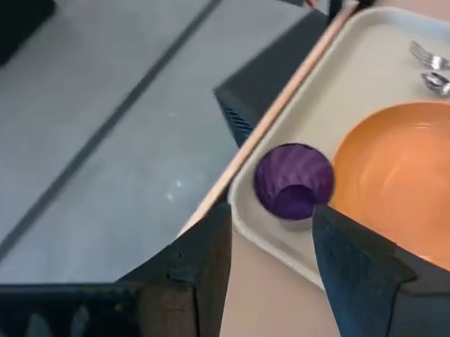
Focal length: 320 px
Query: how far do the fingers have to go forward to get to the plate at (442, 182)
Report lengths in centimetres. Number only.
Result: 31.8
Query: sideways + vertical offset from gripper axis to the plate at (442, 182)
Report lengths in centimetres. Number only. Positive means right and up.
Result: 27.0, -12.7
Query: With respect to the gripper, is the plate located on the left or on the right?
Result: right
